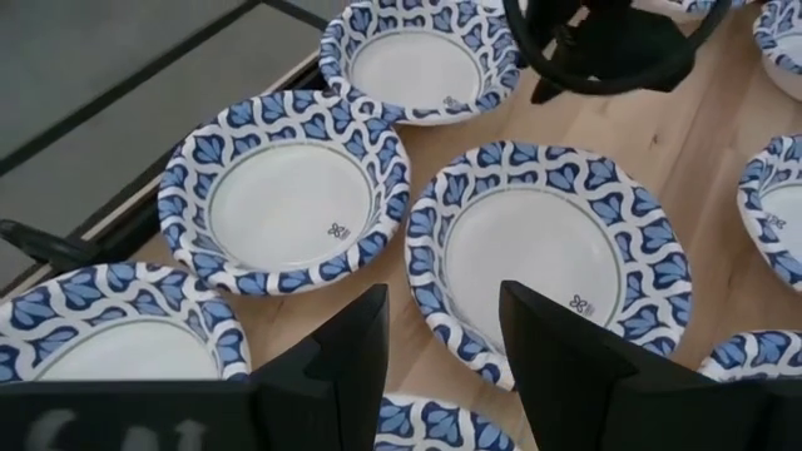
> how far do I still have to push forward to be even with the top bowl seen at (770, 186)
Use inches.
Around 9.6 inches forward.
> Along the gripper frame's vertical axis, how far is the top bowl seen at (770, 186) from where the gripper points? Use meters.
The up/down offset of the top bowl seen at (770, 186) from the tool axis, in the gripper's own frame, is 0.027 meters down.
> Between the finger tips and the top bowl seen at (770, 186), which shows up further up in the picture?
In the picture, the top bowl seen at (770, 186) appears further up.
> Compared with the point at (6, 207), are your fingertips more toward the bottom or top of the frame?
The fingertips are nearer the bottom of the frame than the point at (6, 207).
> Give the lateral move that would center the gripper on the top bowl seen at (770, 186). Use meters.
Roughly 0.304 meters to the right for the top bowl seen at (770, 186).
